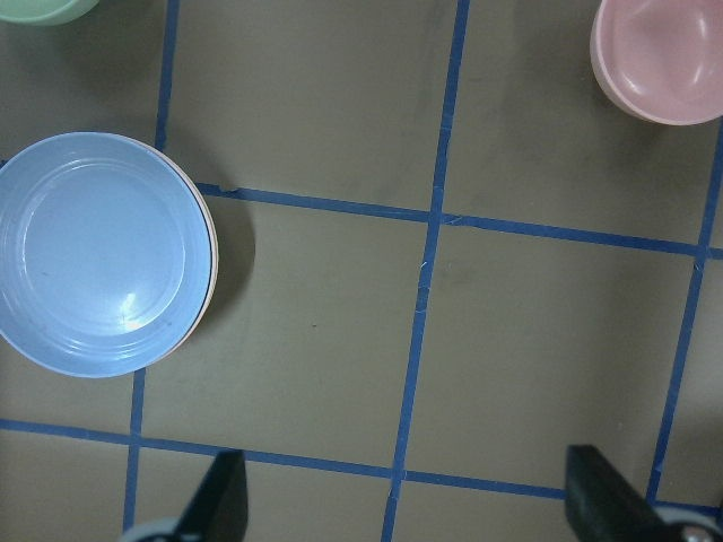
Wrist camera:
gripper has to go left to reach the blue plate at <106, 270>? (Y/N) Y
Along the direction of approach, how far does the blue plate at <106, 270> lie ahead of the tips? 30.8 centimeters
